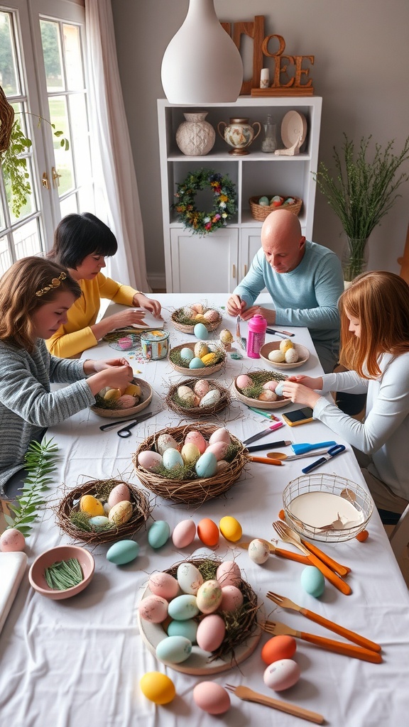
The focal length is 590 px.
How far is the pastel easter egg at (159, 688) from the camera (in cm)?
89.9
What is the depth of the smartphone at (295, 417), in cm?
163.7
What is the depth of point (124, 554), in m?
1.14
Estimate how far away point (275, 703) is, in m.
0.89
